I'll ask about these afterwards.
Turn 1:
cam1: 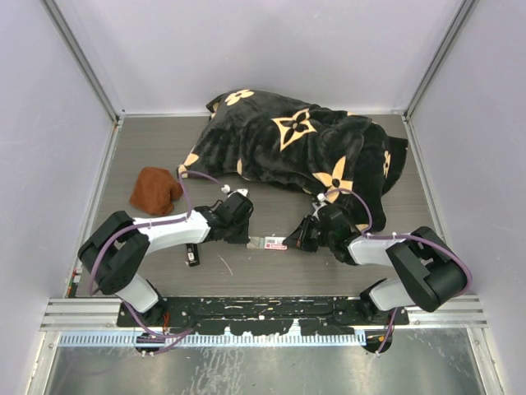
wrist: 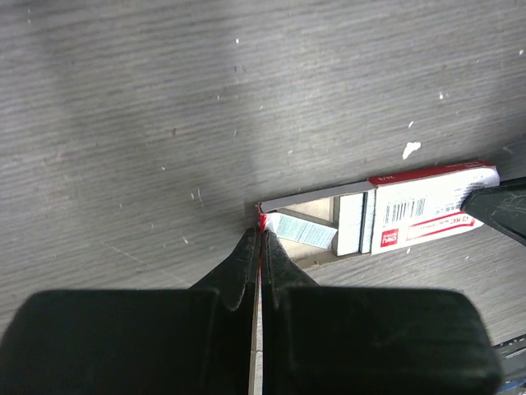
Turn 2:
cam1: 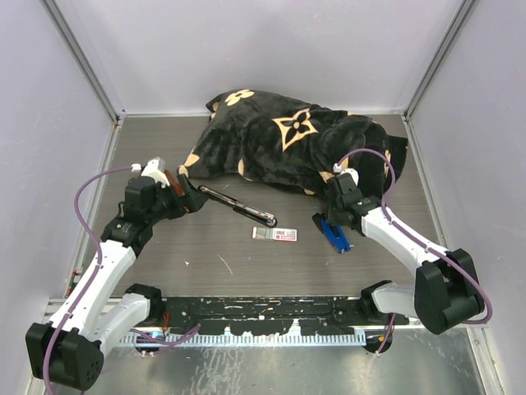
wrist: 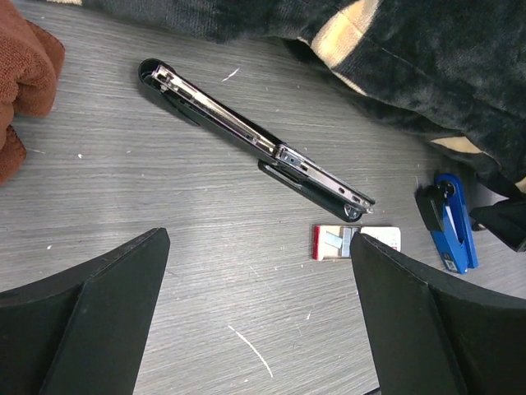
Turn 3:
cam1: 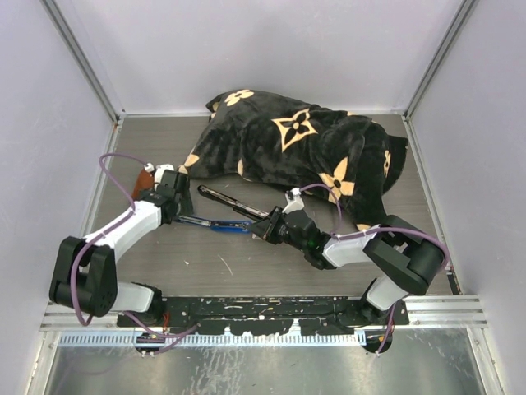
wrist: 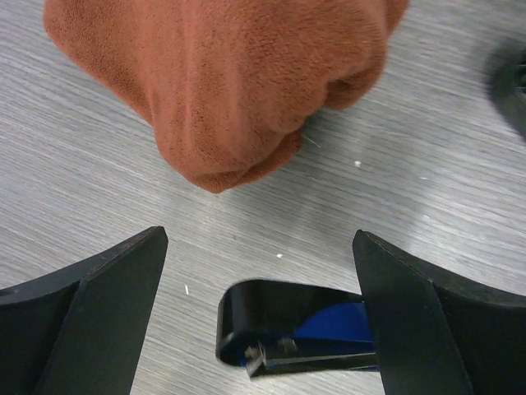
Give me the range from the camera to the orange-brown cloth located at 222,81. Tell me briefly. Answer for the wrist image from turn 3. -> It's 10.6cm away.
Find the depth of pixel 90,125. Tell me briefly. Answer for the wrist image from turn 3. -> It's about 20.6cm away.
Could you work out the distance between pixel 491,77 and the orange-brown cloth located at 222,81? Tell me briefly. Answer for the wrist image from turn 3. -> The distance is about 14.2cm.
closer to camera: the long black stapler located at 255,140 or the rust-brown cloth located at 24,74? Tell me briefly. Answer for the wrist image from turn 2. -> The rust-brown cloth sits closer.
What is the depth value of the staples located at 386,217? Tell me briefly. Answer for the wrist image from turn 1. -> I'd estimate 16.0cm.
